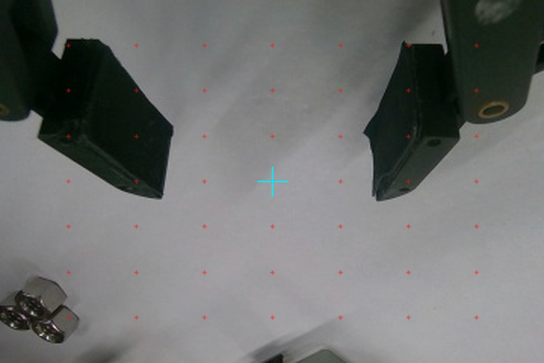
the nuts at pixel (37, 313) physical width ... 2 cm
